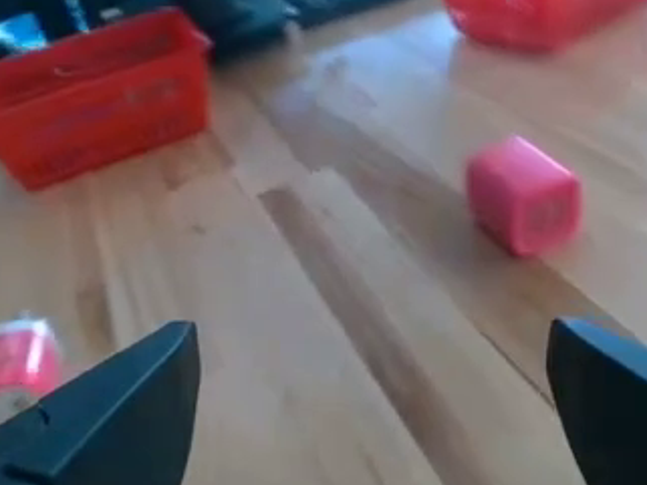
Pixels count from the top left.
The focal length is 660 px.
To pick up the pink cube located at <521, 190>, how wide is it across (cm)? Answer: 5.0cm wide.
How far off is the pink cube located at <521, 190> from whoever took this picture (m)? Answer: It's roughly 0.259m from the lens.
